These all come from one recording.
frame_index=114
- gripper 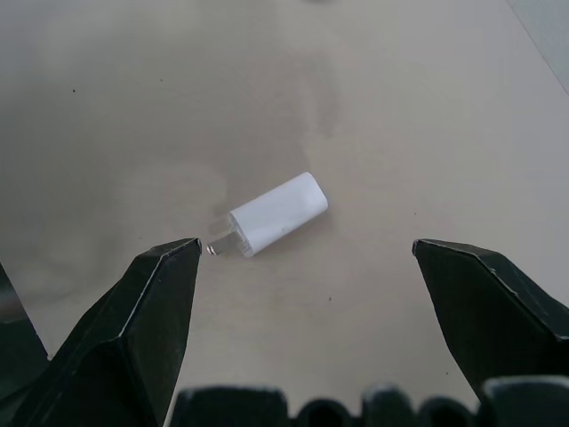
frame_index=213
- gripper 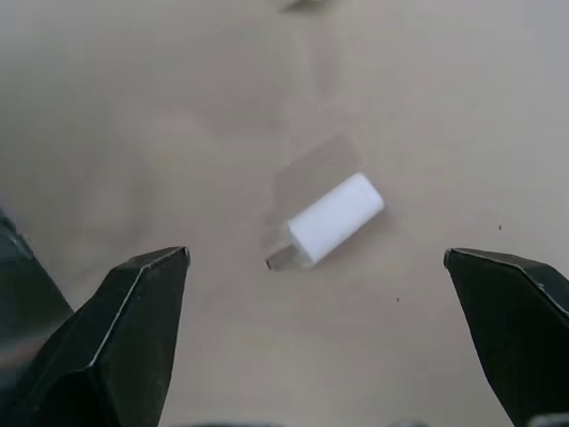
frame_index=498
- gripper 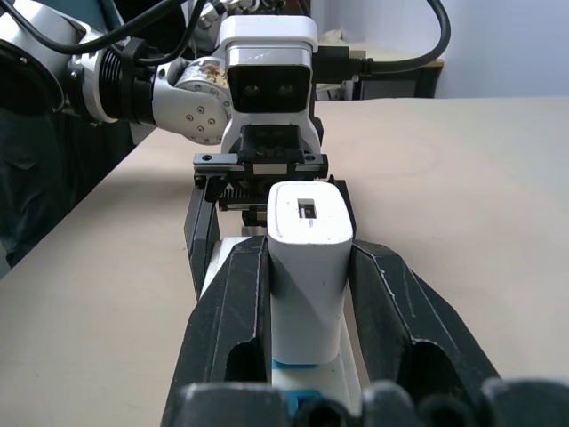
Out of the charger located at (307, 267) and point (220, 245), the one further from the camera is point (220, 245).
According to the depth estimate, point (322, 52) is 17.9 cm from the camera.
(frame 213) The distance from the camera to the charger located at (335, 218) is 19.3 cm.
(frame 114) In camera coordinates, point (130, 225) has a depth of 17.8 cm.
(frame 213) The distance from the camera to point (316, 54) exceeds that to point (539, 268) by 16.3 cm.
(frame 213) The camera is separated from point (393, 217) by 22.3 cm.
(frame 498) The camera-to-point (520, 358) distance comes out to 16.5 cm.
